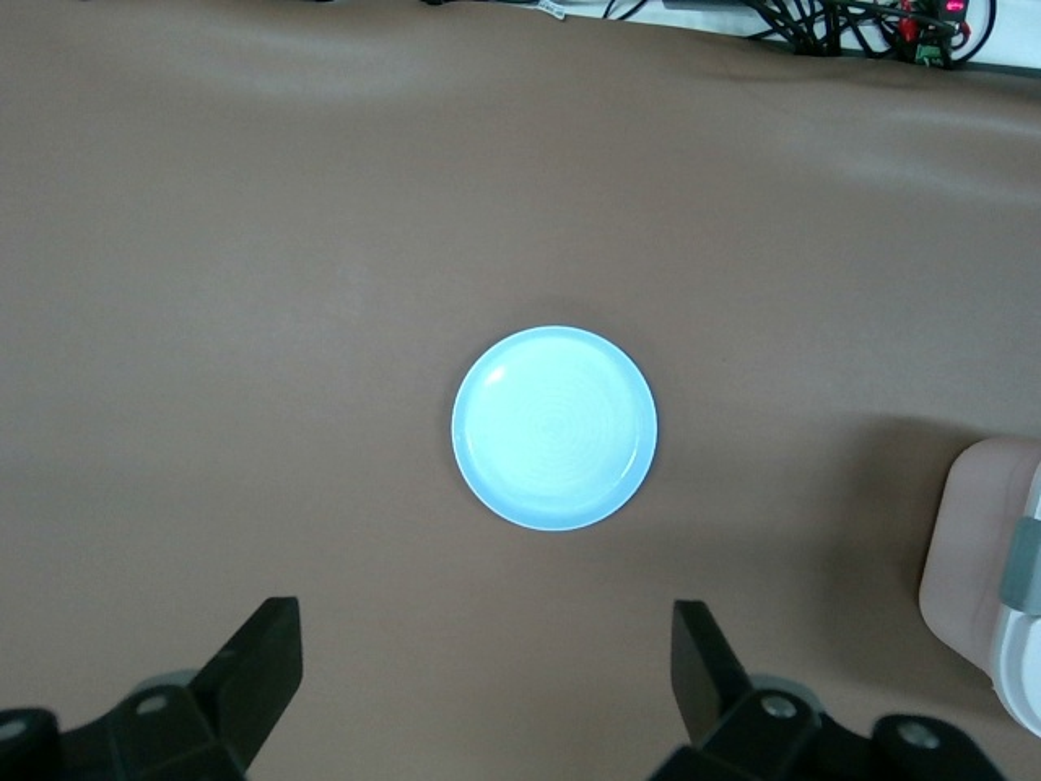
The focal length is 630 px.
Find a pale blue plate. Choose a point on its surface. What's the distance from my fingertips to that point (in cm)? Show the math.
Where the fingertips would meet: at (486, 636), depth ~ 16.4 cm
Pale blue plate: at (553, 428), depth ~ 58.5 cm
Forward = object depth - fingertip depth = 58.5 - 16.4 = 42.1 cm
Right of the fingertips ~ 3.6 cm
Down from the fingertips ~ -3.3 cm
Distance = sqrt(forward**2 + right**2 + down**2) = sqrt(42.1**2 + 3.6**2 + (-3.3)**2) = 42.4 cm
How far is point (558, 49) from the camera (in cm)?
58.9
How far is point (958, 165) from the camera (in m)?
0.584
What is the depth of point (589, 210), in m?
0.589
